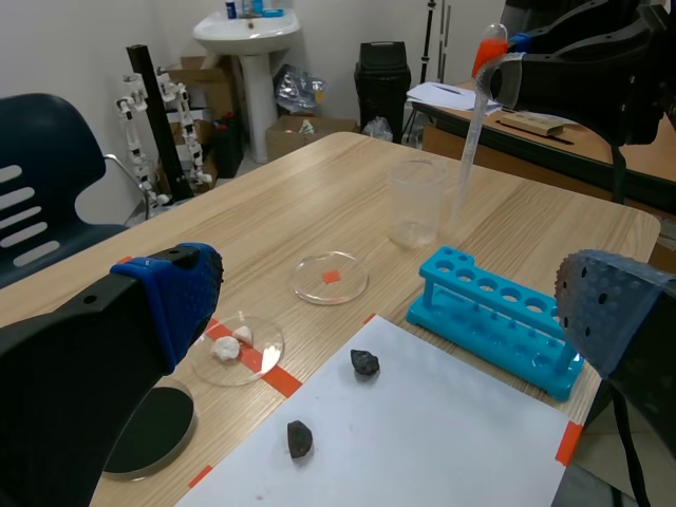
**What's the z-distance of the spot at (20,77) from the camera? No need to be exact.**
51 in

**Seen from the camera, which is farther off, the spot at (95,212) or the spot at (642,191)?**
The spot at (95,212)

**The spot at (54,54) or the spot at (601,70): which one is nearer the camera?**
The spot at (601,70)

